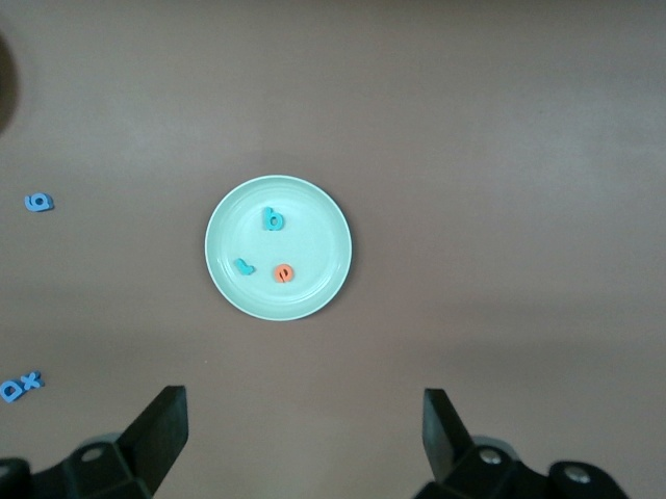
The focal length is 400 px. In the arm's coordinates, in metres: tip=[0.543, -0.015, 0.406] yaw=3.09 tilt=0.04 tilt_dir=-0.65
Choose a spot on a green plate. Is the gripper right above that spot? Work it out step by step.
Green plate: at (323, 203)
Where the gripper would land: (334, 267)
Gap right in the image ≈ -0.014 m
Gap up in the image ≈ 0.088 m
Image right, in the arm's axes = (cos(yaw), sin(yaw)) = (cos(3.09), sin(3.09)) = (-0.999, 0.052)
Image up, in the arm's axes = (-sin(yaw), cos(yaw)) = (-0.052, -0.999)
Move = gap right × image right + gap up × image up = -0.014 × (-0.999, 0.052) + 0.088 × (-0.052, -0.999) = (0.009, -0.089) m
Goal = tip + move = (0.543, -0.015) + (0.009, -0.089) = (0.552, -0.104) m
Distance to move = √(0.009² + (-0.089)²) = 0.089 m
Lined up (within 0.02 m)? 0.089 ≥ 0.02, so no
